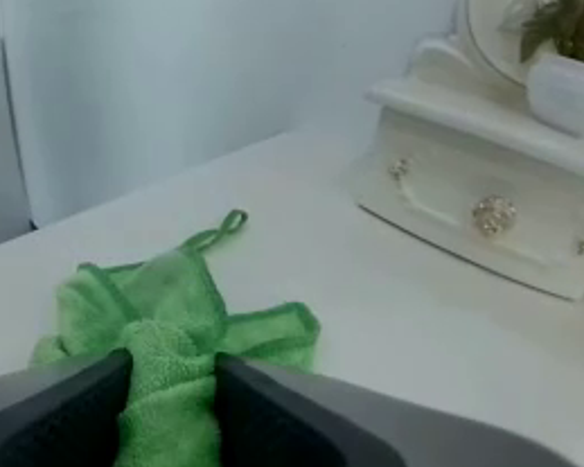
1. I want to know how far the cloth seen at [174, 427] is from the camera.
Somewhere near 0.096 meters.
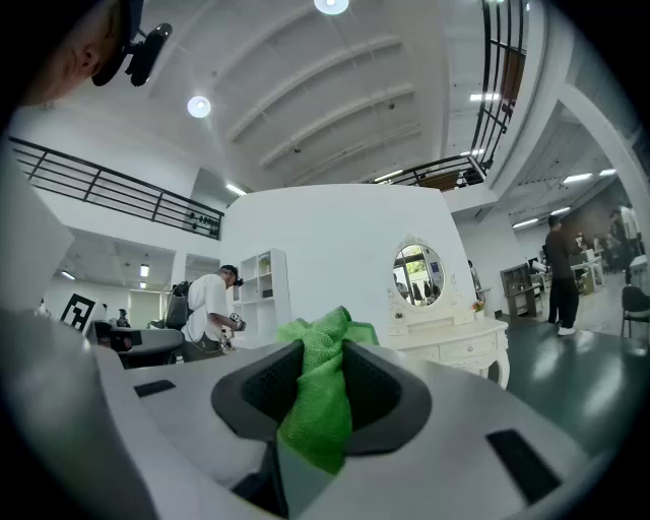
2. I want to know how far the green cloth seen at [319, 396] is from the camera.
Somewhere near 0.081 meters.
